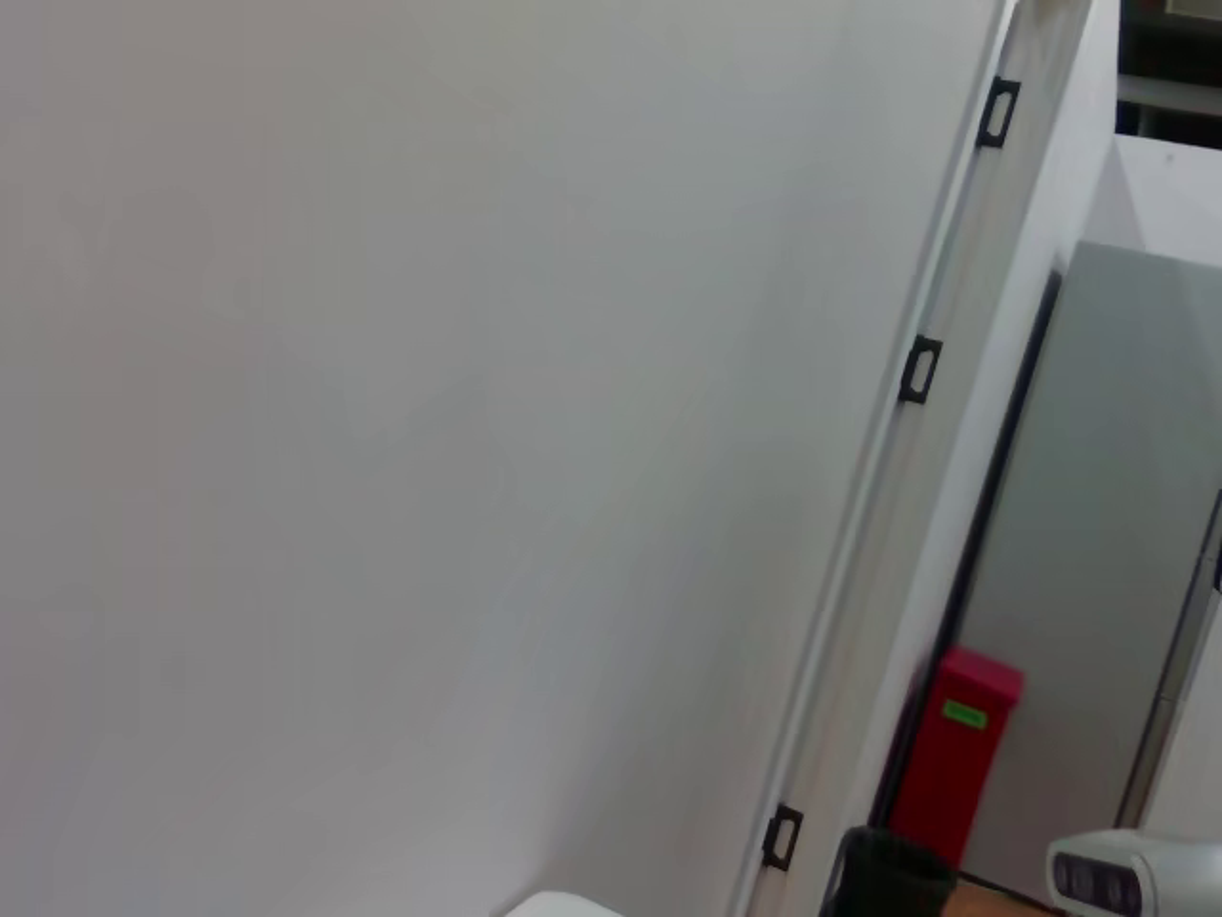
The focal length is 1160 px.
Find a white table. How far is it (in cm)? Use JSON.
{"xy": [422, 440], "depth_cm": 49.3}
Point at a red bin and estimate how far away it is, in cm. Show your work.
Location: (961, 776)
Opposite edges: (914, 742), (990, 768)
Apparent size = sqrt((990 - 914)^2 + (768 - 742)^2) = 80 px
True size: about 16.0 cm
Depth = focal length * true size / apparent size = 1160 * 16.0 / 80 = 232.0 cm
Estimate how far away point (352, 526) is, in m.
0.465
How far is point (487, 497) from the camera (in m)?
0.555
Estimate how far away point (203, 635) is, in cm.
40.4
